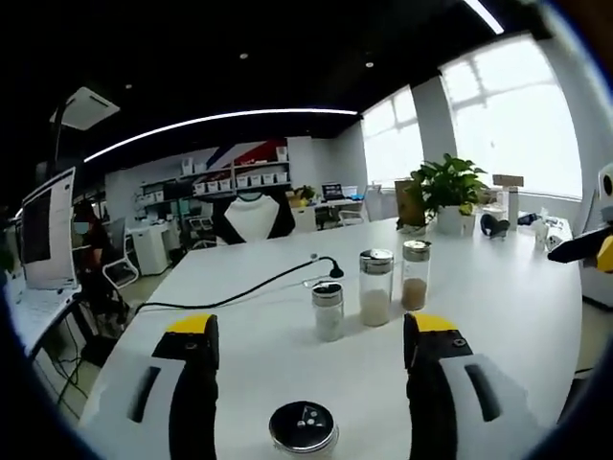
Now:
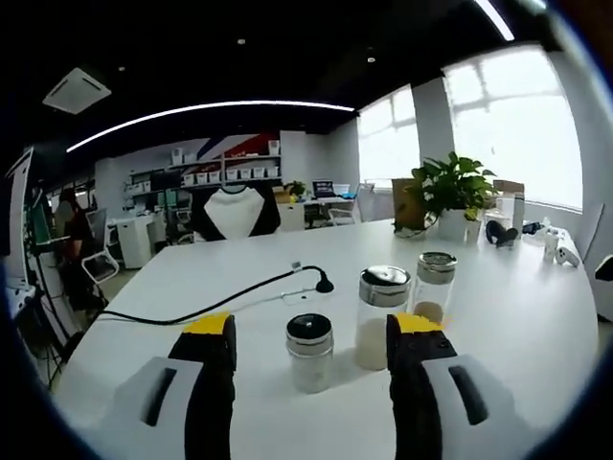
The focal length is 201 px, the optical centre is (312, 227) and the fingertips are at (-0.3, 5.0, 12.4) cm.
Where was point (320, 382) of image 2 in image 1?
[336, 330]
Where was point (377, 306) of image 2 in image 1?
[371, 273]
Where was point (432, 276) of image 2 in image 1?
[414, 256]
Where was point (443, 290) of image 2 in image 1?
[424, 267]
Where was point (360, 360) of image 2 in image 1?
[364, 319]
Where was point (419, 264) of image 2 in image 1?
[404, 248]
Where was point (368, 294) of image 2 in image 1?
[365, 266]
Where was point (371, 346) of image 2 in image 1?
[371, 306]
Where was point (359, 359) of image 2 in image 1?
[364, 319]
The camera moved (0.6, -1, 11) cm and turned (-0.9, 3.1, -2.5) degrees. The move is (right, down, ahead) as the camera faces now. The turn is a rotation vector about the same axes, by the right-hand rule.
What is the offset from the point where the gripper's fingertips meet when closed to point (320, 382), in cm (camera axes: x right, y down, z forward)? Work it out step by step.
Match in image 1: (336, 330)
Lens distortion: too large to triangulate
Depth ≈ 16.7 cm
Right of the camera ≈ 0.8 cm
Down from the camera ≈ 16.4 cm
From the fingertips = (right, down, depth) - fingertips = (0.8, 16.4, 16.7) - (-0.3, 5.0, 12.4) = (1.1, 11.4, 4.3) cm
If I closed now, would that point be between the fingertips? no
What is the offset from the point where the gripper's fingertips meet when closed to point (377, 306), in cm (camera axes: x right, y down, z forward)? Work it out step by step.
Match in image 1: (371, 273)
Lens distortion: too large to triangulate
Depth ≈ 17.7 cm
Right of the camera ≈ 6.3 cm
Down from the camera ≈ 7.6 cm
From the fingertips = (right, down, depth) - fingertips = (6.3, 7.6, 17.7) - (-0.3, 5.0, 12.4) = (6.6, 2.6, 5.3) cm
If I closed now, would that point be between the fingertips? no
